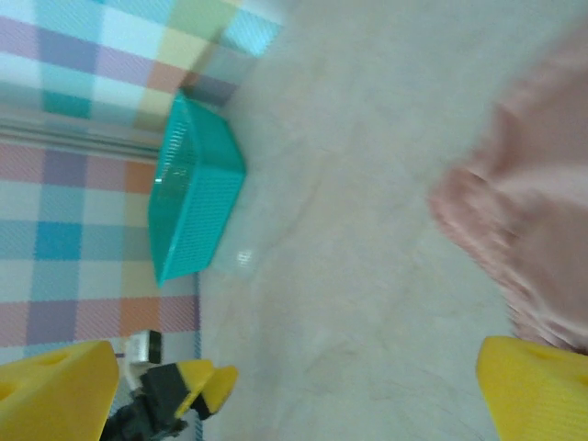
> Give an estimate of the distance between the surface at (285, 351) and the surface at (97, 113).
0.653 m
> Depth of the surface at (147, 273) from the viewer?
0.882 m
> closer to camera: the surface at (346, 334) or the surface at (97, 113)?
the surface at (346, 334)
